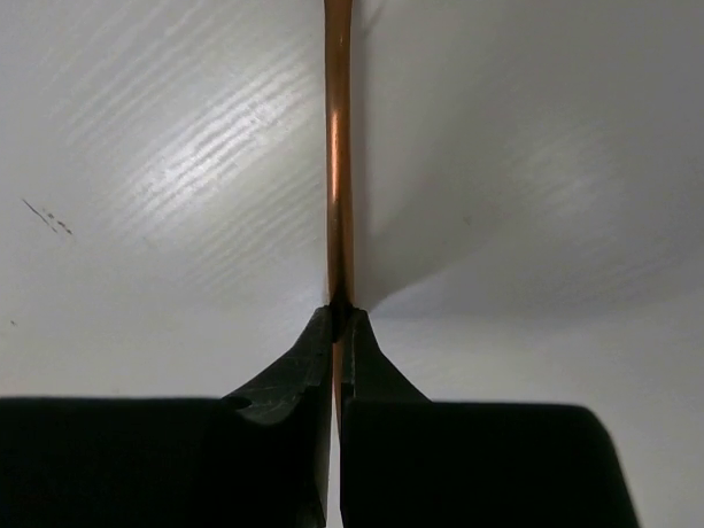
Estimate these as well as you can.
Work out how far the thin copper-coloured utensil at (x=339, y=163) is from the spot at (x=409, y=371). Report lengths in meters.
Roughly 0.084 meters.

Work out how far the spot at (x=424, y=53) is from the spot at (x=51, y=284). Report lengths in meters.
Roughly 0.149 meters.

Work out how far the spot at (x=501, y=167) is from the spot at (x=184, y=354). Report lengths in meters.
Roughly 0.133 meters.

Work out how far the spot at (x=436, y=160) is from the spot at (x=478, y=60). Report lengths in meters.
Roughly 0.027 meters.

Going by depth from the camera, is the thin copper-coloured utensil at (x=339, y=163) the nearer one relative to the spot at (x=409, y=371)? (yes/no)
yes

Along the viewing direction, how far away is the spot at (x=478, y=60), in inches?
Depth: 4.3 inches.

